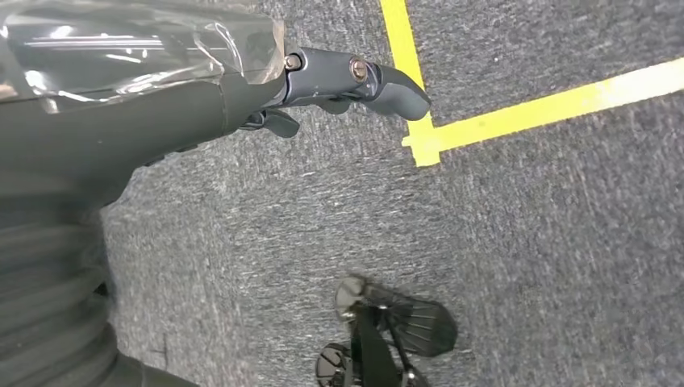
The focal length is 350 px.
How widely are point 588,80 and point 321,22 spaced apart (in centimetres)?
38.0

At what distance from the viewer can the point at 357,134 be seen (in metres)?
0.525

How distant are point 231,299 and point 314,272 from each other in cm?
16.7

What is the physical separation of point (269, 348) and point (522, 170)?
463mm

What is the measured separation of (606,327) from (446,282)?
18.6 centimetres

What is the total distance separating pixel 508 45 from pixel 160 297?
27.95 inches

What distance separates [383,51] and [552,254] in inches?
13.85

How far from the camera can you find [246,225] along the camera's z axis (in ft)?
1.941

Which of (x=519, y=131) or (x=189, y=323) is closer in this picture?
(x=519, y=131)

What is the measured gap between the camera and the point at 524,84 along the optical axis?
44.2 cm

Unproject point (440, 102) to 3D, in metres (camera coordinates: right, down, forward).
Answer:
(0.135, -0.128, 0.479)

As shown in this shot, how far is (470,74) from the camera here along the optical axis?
1.532 ft

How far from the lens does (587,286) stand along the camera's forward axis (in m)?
0.413

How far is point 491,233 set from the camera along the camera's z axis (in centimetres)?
45.4

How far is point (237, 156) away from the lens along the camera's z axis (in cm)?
60.5

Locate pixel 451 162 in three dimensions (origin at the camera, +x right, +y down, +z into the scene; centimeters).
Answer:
(14.8, -4.6, 47.3)

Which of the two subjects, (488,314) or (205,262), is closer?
(488,314)

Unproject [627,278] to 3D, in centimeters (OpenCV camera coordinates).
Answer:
(32.9, 9.5, 39.9)

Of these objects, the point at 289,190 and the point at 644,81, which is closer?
the point at 644,81

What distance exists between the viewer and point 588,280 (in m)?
0.413

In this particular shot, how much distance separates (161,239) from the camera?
0.660 meters
